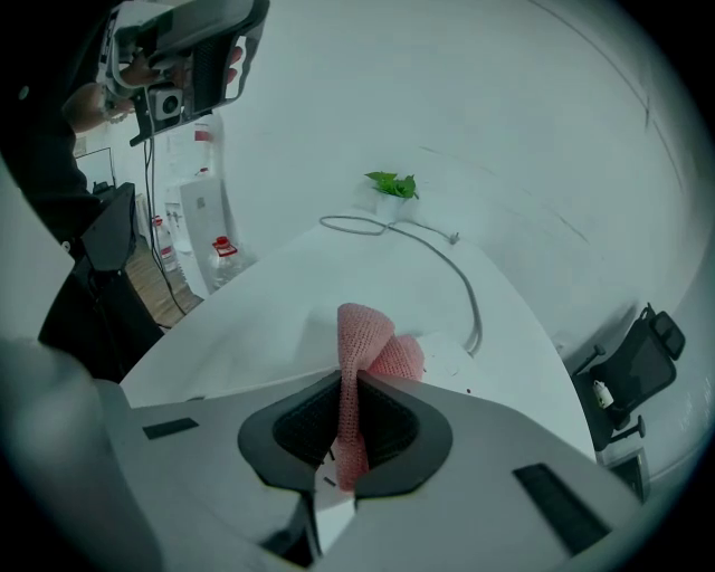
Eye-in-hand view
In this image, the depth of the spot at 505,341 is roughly 22.3 centimeters.
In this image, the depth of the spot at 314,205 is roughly 73.9 centimeters.
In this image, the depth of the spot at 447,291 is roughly 30.5 centimeters.
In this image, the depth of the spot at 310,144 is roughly 58.9 centimeters.
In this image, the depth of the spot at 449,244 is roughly 56.9 centimeters.
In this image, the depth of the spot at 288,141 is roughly 59.2 centimeters.
